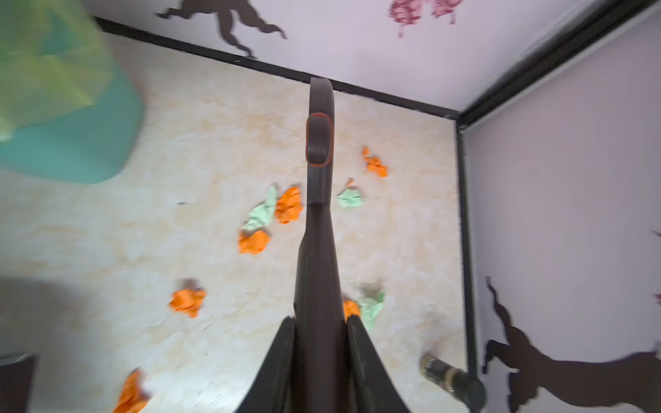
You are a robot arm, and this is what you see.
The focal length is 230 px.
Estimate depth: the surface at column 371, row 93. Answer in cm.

~56.4 cm.

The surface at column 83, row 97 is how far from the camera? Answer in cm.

~24.9 cm.

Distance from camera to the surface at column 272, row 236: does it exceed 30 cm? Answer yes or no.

Yes.

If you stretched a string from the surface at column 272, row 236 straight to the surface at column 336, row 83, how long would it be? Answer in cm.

~36.8 cm.

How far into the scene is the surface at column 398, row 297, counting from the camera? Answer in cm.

~44.8 cm.

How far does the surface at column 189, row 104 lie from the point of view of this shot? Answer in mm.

~453 mm.

